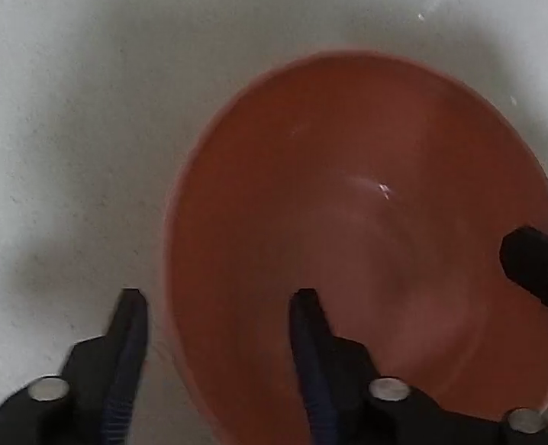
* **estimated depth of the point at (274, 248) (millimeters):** 153
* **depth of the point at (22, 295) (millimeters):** 138
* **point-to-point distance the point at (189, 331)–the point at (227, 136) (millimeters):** 51
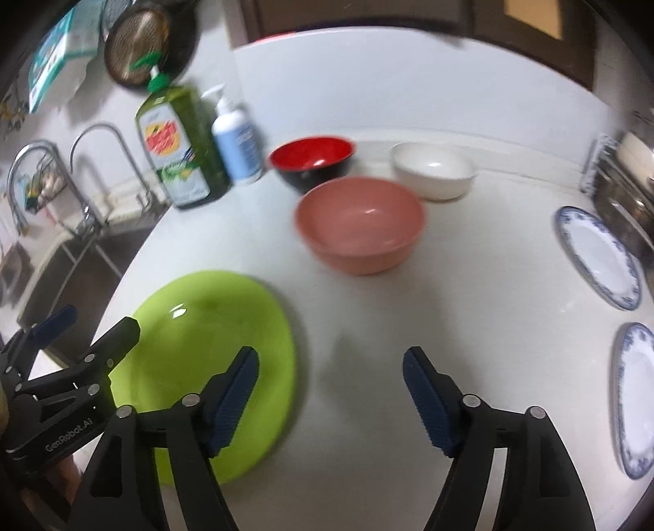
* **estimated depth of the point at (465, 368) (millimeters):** 182
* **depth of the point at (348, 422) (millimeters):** 169
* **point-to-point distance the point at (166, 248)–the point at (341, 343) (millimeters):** 308
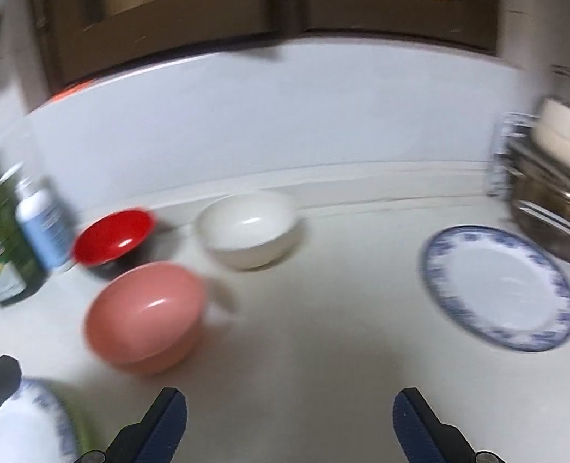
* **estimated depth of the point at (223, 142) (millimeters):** 459
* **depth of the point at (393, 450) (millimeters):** 210
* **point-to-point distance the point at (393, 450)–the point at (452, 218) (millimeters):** 373
